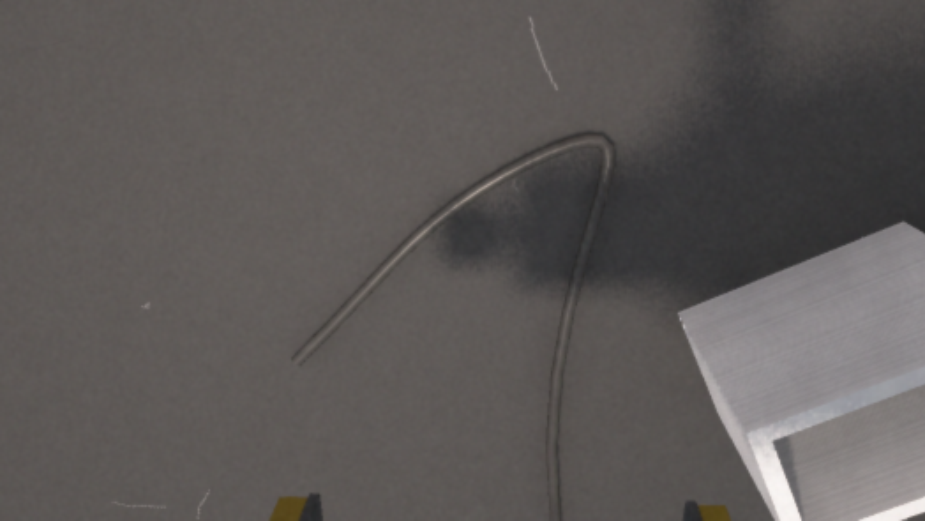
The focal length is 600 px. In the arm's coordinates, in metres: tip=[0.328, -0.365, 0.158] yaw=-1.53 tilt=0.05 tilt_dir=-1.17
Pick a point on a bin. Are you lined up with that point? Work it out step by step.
Bin: pixel (878, 348)
Going straight down, the gripper lands at: (495, 263)
Offset right in the picture ≈ 0.133 m
Offset up in the picture ≈ -0.001 m
Picture right, in the arm's axes = (cos(yaw), sin(yaw)) = (cos(-1.53), sin(-1.53)) = (0.041, -0.999)
Picture up, in the arm's axes = (-sin(yaw), cos(yaw)) = (0.999, 0.041)
Move = offset right * picture right + offset up * picture up = 0.133 * (0.041, -0.999) + (-0.001) * (0.999, 0.041) = (0.004, -0.133) m
Target = tip + move = (0.328, -0.365) + (0.004, -0.133) = (0.332, -0.498) m
Distance to move = sqrt(0.004^2 + (-0.133)^2) = 0.133 m
Lined up (within 0.02 m)? 0.133 >= 0.02, so no
